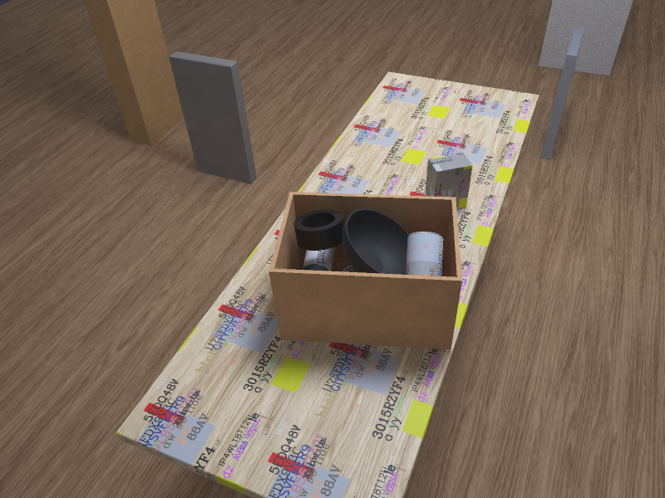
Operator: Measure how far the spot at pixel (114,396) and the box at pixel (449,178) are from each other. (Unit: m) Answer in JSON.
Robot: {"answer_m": 1.41}
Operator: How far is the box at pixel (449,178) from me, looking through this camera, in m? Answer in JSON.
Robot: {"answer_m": 1.51}
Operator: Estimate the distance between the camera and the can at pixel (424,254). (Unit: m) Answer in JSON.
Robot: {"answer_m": 1.16}
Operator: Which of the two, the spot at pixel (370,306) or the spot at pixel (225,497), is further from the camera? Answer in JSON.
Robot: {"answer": "spot at pixel (225,497)"}
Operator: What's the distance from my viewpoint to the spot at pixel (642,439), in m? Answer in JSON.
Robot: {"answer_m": 1.84}
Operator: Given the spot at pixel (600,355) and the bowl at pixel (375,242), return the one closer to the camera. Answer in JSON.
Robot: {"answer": "bowl at pixel (375,242)"}
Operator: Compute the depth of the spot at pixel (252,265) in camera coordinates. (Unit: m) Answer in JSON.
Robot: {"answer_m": 1.47}
